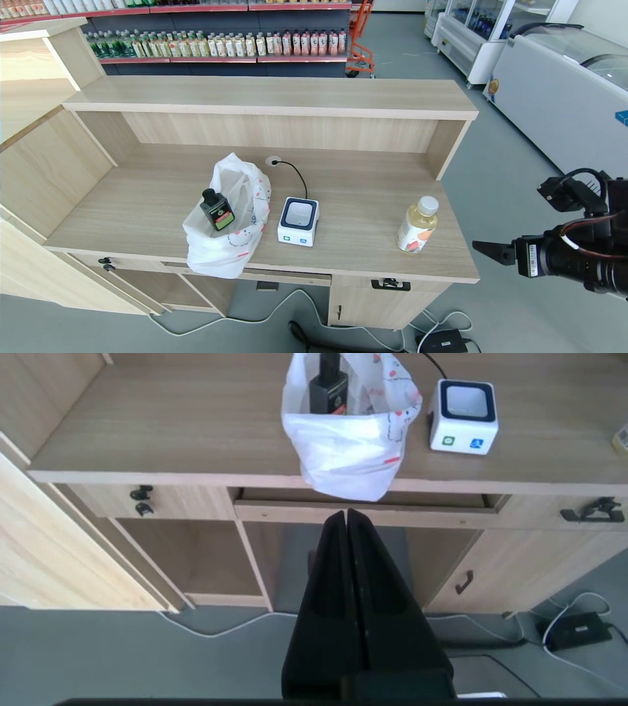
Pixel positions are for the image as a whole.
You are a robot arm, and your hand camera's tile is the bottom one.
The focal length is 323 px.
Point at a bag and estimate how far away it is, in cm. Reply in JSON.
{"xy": [349, 442], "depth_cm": 44.6}
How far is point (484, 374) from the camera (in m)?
0.681
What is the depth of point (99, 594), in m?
0.944
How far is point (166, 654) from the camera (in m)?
1.059
